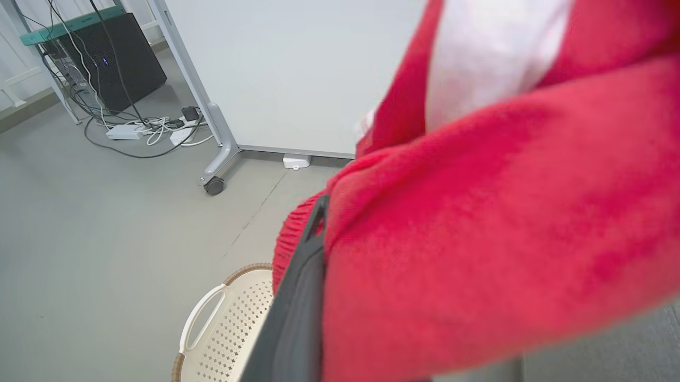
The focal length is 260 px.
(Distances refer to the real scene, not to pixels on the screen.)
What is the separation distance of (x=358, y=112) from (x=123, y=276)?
2.538ft

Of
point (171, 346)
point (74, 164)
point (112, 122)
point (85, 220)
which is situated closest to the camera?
point (171, 346)

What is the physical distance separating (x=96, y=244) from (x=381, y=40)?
1.004 m

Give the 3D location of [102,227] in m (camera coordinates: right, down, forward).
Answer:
(-0.772, 0.125, 0.828)

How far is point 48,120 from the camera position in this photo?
169.8 centimetres

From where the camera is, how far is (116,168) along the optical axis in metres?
1.086

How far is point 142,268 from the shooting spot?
2.262ft

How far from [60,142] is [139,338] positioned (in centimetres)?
150.8

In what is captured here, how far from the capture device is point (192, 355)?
39.7cm

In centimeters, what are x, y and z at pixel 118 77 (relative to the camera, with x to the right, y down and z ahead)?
(-129.9, -67.2, 148.6)

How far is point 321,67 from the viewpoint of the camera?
0.636 meters

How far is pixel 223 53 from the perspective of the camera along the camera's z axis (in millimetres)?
693

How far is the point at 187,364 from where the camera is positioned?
1.271 feet

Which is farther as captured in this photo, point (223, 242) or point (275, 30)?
point (223, 242)

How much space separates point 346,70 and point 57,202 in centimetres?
122.1

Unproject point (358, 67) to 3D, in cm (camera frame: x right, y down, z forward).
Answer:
(5.2, -29.2, 60.9)

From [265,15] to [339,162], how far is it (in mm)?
471

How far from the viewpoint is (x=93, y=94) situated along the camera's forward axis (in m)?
1.408

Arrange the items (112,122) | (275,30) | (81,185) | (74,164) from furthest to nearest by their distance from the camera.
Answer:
(112,122) > (74,164) > (81,185) > (275,30)

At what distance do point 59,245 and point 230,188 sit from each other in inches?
22.70

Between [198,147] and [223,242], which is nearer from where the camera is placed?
[223,242]

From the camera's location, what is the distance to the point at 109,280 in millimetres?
674

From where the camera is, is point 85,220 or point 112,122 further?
point 112,122
